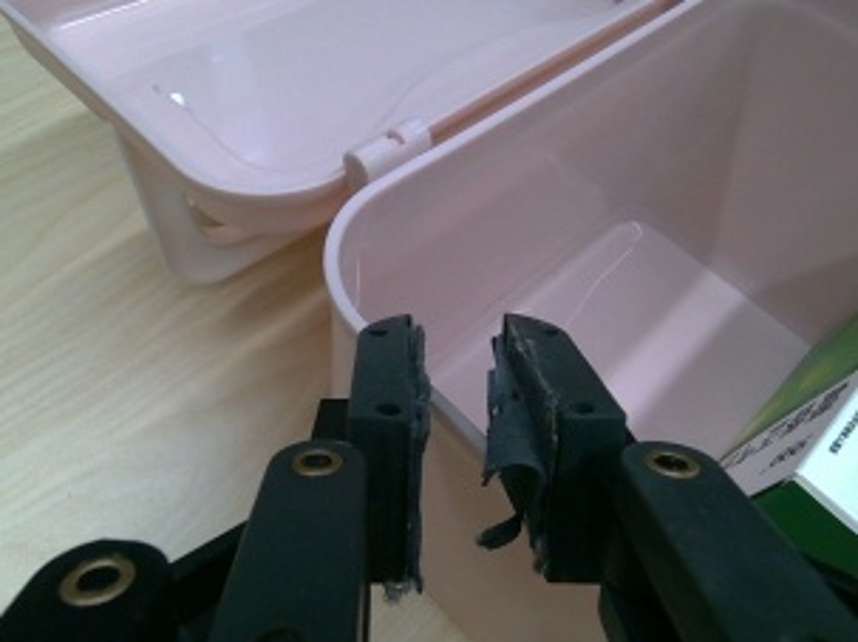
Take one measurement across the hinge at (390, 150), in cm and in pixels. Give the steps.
Real size ≈ 2.2 cm
Edges: (346, 174), (429, 130)
Apparent size = √((429 − 346)² + (174 − 130)²) = 94 px
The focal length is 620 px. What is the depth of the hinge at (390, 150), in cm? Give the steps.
Depth = focal length × real size / apparent size = 620 × 2.2 / 94 = 14.5 cm
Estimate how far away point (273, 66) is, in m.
0.203
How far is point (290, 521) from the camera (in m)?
0.062
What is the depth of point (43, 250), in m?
0.263
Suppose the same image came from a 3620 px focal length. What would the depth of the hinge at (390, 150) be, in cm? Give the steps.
Depth = focal length × real size / apparent size = 3620 × 2.2 / 94 = 84.7 cm
